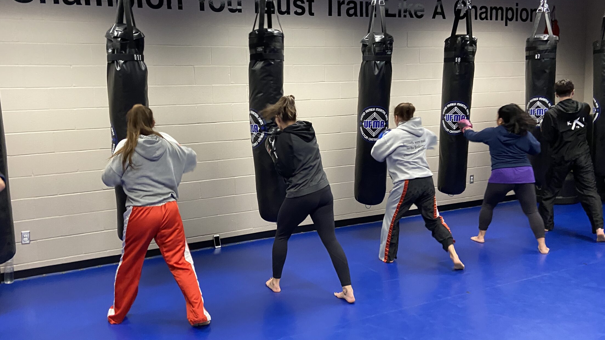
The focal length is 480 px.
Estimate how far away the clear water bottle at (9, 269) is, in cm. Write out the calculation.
Opposite edges: (8, 260), (9, 283)
Actual size ≈ 19.0 cm
Size in the image = √((9 − 8)² + (283 − 260)²) = 23 px
Depth = focal length × actual size ÷ size in the image = 480 × 19.0 ÷ 23 = 396.5 cm
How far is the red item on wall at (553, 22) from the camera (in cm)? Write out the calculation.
Opposite edges: (554, 5), (546, 32)
Actual size ≈ 38.2 cm
Size in the image = √((554 − 546)² + (32 − 5)²) = 28 px
Depth = focal length × actual size ÷ size in the image = 480 × 38.2 ÷ 28 = 654.9 cm
